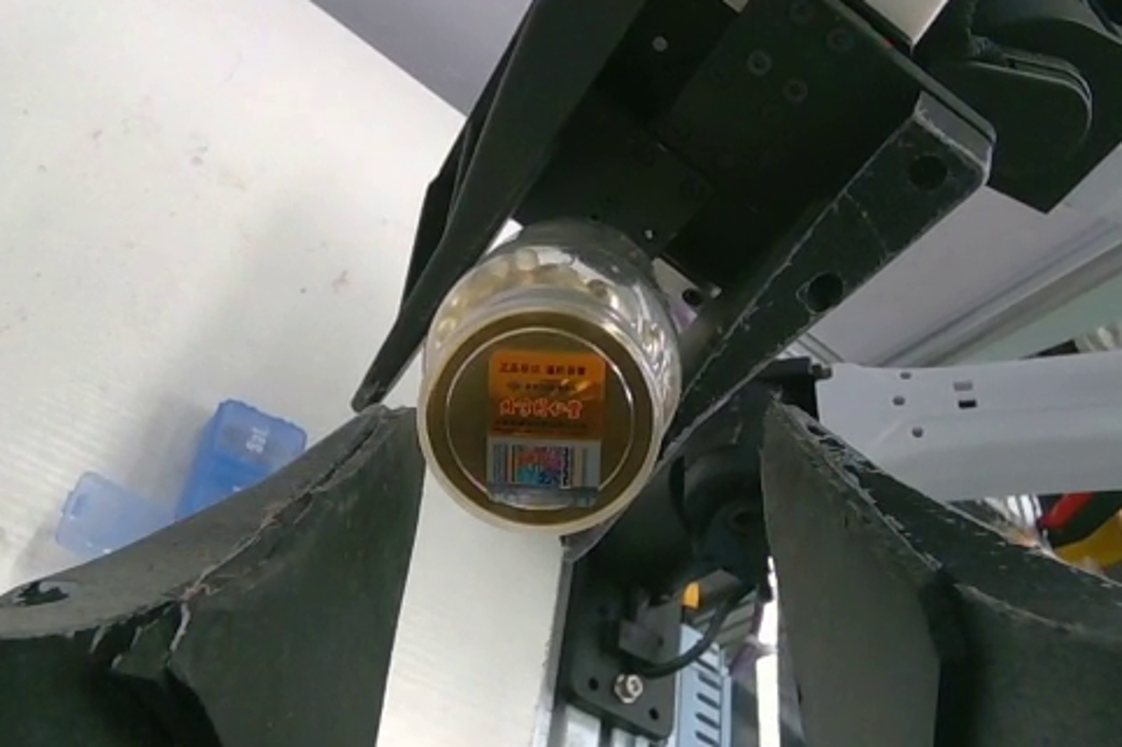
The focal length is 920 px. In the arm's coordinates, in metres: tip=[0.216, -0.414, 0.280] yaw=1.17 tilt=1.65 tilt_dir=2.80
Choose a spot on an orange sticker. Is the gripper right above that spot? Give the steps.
Orange sticker: pixel (548, 410)
Where the gripper would land: (588, 424)
Gap right in the picture ≈ -0.007 m
Gap up in the picture ≈ -0.001 m
Picture right, in the arm's axes = (cos(yaw), sin(yaw)) = (cos(1.17), sin(1.17)) = (0.390, 0.921)
Picture up, in the arm's axes = (-sin(yaw), cos(yaw)) = (-0.921, 0.390)
Move = gap right · picture right + gap up · picture up = -0.007 · (0.390, 0.921) + (-0.001) · (-0.921, 0.390) = (-0.002, -0.007) m
New position = tip + move = (0.216, -0.414) + (-0.002, -0.007) = (0.214, -0.421) m
Length of the move = √((-0.002)² + (-0.007)²) = 0.007 m
Lined up (within 0.02 m)? 0.007 < 0.02, so yes
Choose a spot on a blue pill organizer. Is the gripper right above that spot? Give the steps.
Blue pill organizer: pixel (226, 457)
Where the gripper would land: (588, 424)
Gap right in the picture ≈ -0.005 m
Gap up in the picture ≈ 0.124 m (measured in the arm's xy plane; from this camera angle, the point appears below the landing spot)
Picture right, in the arm's axes = (cos(yaw), sin(yaw)) = (cos(1.17), sin(1.17)) = (0.390, 0.921)
Picture up, in the arm's axes = (-sin(yaw), cos(yaw)) = (-0.921, 0.390)
Move = gap right · picture right + gap up · picture up = -0.005 · (0.390, 0.921) + 0.124 · (-0.921, 0.390) = (-0.116, 0.044) m
New position = tip + move = (0.216, -0.414) + (-0.116, 0.044) = (0.100, -0.370) m
Length of the move = √((-0.116)² + 0.044²) = 0.124 m
Lined up (within 0.02 m)? 0.124 ≥ 0.02, so no
